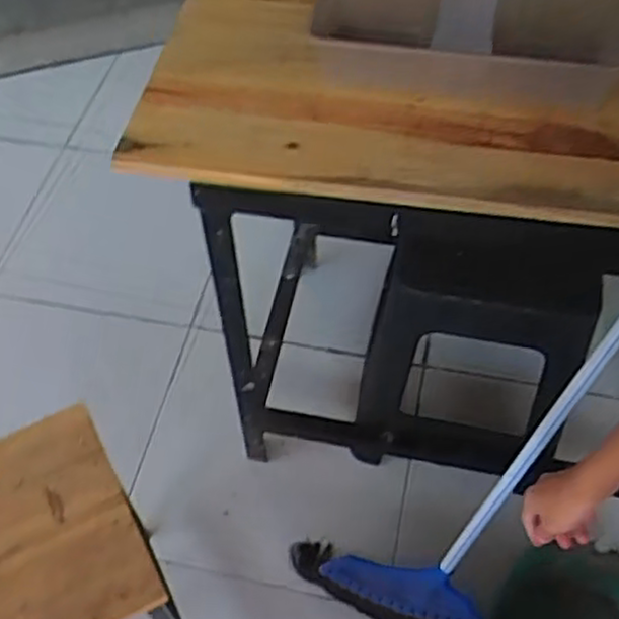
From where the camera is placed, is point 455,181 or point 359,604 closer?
point 455,181

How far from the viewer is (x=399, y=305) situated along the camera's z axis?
3.484 feet

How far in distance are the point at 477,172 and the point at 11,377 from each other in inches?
44.20

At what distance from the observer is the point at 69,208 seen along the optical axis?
1817mm

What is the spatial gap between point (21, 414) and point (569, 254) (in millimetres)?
1161

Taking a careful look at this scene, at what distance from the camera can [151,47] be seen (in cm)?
215.9

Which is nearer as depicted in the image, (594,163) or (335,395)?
(594,163)

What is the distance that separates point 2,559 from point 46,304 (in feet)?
2.709

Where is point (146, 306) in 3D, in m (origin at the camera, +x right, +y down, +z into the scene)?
(-0.353, -0.005, 1.581)

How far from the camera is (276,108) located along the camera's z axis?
0.879m

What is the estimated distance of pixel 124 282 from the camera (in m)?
1.686

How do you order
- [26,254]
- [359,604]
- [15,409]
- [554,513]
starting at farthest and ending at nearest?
1. [26,254]
2. [15,409]
3. [359,604]
4. [554,513]

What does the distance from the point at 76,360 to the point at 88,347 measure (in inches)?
1.49

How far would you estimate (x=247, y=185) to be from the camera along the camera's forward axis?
0.823 m

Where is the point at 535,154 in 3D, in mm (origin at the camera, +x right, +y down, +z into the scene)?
(242, -165, 825)

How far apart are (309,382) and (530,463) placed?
605 mm

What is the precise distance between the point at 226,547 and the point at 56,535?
47.2 cm

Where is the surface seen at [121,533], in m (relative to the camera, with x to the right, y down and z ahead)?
(-0.225, 0.267, 0.852)

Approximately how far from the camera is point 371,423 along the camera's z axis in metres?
1.251

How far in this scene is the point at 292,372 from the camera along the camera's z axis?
146.5 cm

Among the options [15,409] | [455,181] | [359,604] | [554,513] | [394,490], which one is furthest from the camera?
[15,409]

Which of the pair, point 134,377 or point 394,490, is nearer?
point 394,490

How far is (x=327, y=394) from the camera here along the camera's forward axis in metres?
1.451
